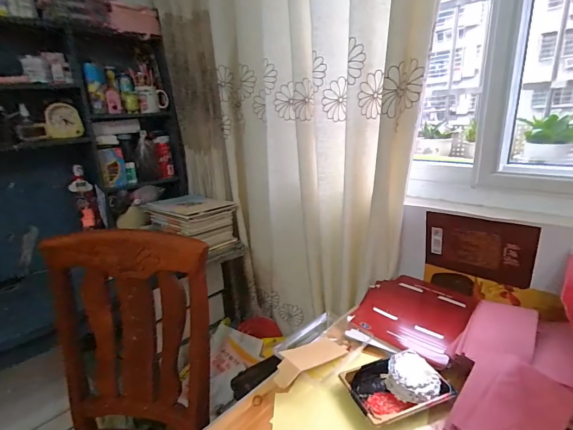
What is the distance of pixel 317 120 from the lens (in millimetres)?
917

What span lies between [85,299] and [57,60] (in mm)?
802

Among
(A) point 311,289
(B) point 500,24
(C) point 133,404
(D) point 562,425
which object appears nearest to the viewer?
(D) point 562,425

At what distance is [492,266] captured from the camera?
0.765 metres

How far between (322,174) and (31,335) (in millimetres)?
1070

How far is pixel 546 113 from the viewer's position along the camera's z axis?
3.729ft

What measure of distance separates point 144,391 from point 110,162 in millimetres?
785

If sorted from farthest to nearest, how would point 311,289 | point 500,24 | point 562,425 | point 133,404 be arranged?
point 311,289 > point 133,404 > point 500,24 > point 562,425

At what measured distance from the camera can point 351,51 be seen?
772mm

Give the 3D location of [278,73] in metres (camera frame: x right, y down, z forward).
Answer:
(-0.026, -0.432, 0.987)

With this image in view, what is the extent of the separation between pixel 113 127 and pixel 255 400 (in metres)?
1.066

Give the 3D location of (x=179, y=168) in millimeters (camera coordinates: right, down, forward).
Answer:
(-464, -202, 1405)

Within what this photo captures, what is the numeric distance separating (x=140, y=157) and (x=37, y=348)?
2.508 feet

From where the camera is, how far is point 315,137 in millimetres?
941

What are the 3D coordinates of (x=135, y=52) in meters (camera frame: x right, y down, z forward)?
(-0.567, -0.610, 1.214)

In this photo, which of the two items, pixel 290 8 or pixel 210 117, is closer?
pixel 290 8

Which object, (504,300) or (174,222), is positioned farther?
(174,222)

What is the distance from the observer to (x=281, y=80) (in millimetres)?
997

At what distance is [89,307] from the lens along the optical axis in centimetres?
83.6

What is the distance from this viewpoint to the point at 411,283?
85.7 cm

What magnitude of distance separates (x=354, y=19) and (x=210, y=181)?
2.677 ft

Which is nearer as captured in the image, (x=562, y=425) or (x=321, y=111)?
(x=562, y=425)

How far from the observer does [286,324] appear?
132.5cm
